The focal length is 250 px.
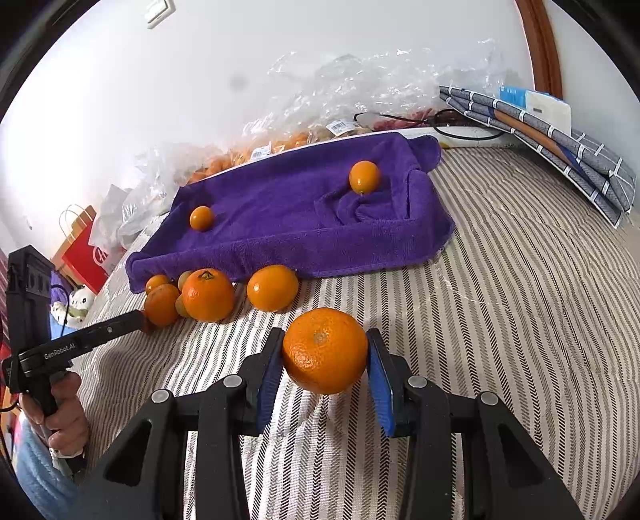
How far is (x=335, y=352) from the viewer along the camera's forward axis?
3.81 inches

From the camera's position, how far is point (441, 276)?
154 millimetres

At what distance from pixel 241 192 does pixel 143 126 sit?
0.467 meters

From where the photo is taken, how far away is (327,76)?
0.363m

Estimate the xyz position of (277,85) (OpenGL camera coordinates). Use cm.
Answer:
(-9.5, 38.2, -39.0)

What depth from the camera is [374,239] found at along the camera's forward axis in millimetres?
153

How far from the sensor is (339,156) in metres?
0.304

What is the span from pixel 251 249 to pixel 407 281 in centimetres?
11.5

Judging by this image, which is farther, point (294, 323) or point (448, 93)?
point (448, 93)

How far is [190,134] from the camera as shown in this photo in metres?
0.474

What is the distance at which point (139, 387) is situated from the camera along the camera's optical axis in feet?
0.506

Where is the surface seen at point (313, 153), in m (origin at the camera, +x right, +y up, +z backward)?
(-0.016, 0.165, -0.314)

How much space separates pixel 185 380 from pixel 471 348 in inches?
7.59

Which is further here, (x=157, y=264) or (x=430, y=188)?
(x=157, y=264)

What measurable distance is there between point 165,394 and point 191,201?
35.3 cm

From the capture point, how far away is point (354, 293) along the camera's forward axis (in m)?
0.166

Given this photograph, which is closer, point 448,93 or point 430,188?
point 430,188

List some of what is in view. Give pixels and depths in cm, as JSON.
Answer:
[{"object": "striped bed cover", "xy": [520, 303], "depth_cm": 11.8}, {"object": "towel", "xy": [288, 216], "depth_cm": 25.4}, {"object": "large orange", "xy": [325, 350], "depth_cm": 9.7}]
